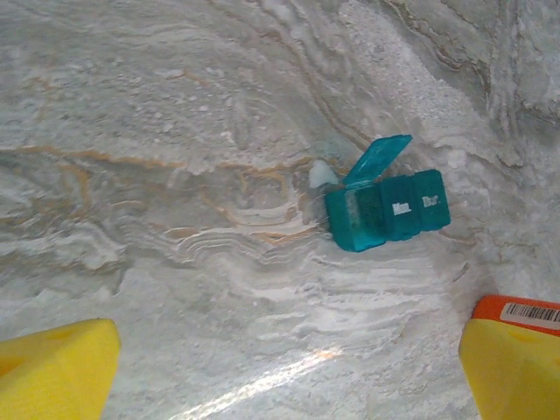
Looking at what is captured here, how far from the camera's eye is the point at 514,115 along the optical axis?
1.055ft

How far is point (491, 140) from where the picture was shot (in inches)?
11.91

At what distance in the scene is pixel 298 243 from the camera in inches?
8.27

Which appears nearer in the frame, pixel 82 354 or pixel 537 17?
pixel 82 354

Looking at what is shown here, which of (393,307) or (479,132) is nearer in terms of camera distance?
(393,307)

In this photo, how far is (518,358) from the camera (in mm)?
71

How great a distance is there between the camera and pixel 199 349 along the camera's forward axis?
0.180 m

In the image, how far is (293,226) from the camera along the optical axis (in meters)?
0.209

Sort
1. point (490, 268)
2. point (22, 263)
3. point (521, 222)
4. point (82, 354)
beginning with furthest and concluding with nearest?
point (521, 222)
point (490, 268)
point (22, 263)
point (82, 354)

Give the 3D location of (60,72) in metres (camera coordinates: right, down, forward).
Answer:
(-0.105, -0.065, 0.159)

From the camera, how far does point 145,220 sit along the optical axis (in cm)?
17.2

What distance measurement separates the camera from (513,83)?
32.3 cm

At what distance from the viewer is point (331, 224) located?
0.217 meters

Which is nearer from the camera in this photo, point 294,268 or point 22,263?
point 22,263

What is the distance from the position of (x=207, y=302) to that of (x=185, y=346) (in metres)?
0.025

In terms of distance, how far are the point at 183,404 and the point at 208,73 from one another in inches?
6.99

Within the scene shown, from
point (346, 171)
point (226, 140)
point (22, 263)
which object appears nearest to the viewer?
point (22, 263)

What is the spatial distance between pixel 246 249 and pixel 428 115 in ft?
0.595

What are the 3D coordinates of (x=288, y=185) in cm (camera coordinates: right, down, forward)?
(0.2, -1.5, 20.9)

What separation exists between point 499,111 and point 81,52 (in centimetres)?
32.9

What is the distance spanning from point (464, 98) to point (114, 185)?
0.914 feet

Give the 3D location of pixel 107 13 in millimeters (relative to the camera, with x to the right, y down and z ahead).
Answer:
(-89, -99, 170)

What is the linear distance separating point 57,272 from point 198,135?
0.095 meters
